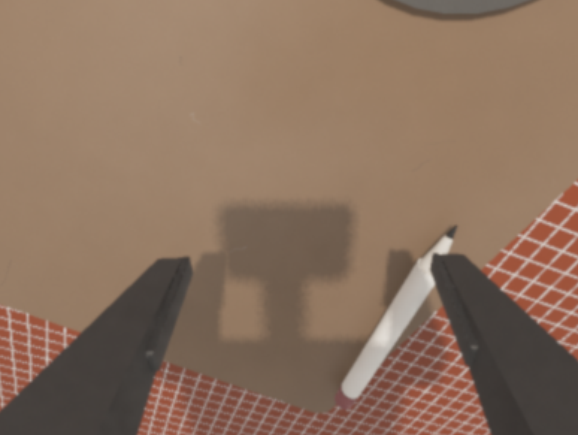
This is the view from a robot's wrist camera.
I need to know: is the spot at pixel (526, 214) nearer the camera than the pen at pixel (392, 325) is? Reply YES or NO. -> YES
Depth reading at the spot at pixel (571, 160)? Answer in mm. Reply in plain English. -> It's roughly 141 mm from the lens.
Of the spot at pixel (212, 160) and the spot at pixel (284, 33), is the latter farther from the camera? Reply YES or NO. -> NO
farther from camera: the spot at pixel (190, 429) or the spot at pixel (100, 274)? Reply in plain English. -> The spot at pixel (190, 429) sits farther back.
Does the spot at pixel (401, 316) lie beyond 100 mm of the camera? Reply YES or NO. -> YES
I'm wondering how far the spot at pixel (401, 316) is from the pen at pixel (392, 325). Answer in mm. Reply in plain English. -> Just about 7 mm.
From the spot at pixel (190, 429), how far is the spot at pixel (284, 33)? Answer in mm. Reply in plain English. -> That's roughly 252 mm.
